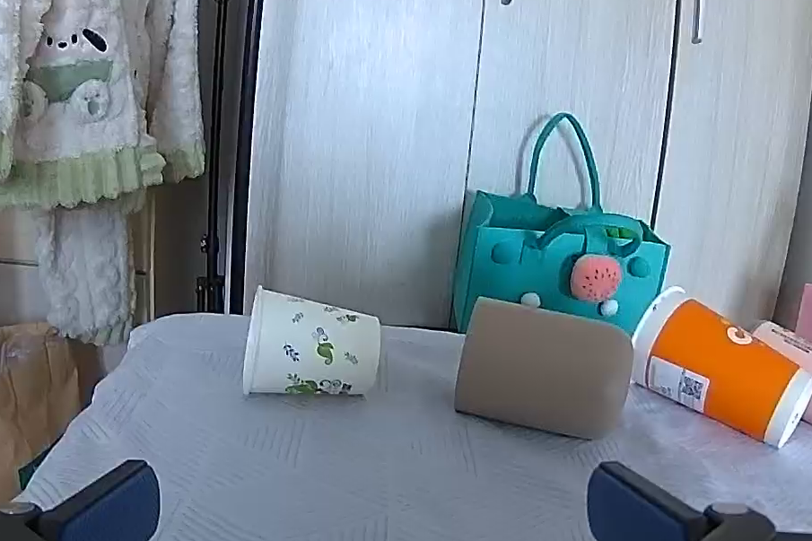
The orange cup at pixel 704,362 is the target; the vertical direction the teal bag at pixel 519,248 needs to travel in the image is down.
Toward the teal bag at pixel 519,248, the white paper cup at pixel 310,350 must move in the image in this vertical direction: up.
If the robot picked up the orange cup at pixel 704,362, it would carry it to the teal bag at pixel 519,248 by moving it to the left in the frame.
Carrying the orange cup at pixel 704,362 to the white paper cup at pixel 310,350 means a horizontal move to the left in the frame.
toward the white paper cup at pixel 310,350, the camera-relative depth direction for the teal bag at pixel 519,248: closer
